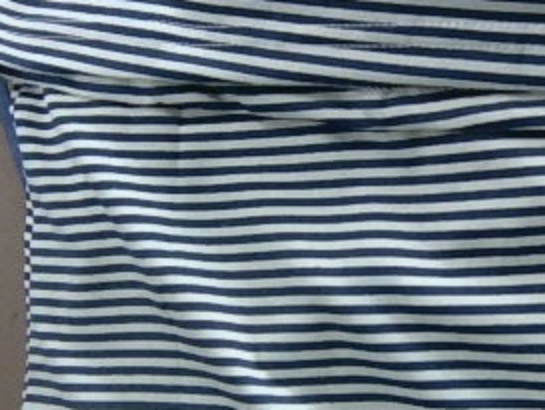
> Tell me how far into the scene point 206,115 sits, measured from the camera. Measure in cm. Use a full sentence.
Point 206,115 appears at a camera distance of 32.5 centimeters.
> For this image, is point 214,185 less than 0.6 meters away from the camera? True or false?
True
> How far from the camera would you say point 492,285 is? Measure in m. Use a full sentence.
Along the camera's viewing axis, point 492,285 is 0.282 meters out.
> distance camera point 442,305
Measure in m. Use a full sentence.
Point 442,305 is at a depth of 0.286 meters.
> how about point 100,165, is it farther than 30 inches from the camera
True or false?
False
